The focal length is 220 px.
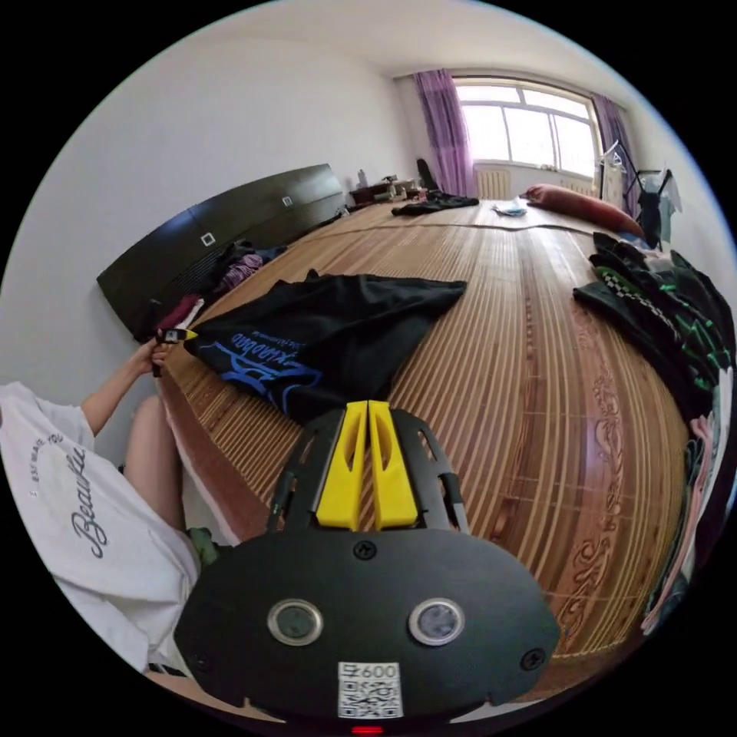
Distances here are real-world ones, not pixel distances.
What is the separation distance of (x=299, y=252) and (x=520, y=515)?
1413 millimetres

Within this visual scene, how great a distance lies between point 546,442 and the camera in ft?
0.631

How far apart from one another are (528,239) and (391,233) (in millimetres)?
607

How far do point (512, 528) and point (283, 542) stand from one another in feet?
0.741

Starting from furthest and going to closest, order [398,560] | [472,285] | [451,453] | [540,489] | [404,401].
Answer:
[472,285]
[404,401]
[451,453]
[540,489]
[398,560]

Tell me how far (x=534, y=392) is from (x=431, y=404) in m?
0.149

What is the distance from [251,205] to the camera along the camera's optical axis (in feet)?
4.368

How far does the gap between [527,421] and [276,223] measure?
220.9 cm

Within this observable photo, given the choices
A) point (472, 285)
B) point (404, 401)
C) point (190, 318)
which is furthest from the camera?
point (190, 318)

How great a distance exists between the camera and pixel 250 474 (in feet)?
0.931

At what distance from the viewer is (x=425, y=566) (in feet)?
0.128

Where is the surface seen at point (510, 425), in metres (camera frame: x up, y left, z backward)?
(-0.061, -0.180, -0.230)

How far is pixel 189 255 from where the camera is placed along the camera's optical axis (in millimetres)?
1100

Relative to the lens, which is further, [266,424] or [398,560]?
[266,424]

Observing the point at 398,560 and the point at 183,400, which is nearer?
the point at 398,560

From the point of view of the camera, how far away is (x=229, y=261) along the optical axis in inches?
43.07

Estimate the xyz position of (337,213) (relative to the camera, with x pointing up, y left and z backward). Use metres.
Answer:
(1.869, 0.317, -2.056)

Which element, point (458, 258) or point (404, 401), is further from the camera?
point (458, 258)

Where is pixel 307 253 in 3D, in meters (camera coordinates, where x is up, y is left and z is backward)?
(0.659, 0.310, -1.033)

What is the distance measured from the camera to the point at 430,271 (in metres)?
0.559

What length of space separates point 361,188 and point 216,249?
2010mm

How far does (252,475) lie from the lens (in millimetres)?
283

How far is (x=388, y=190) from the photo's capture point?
202.4 centimetres
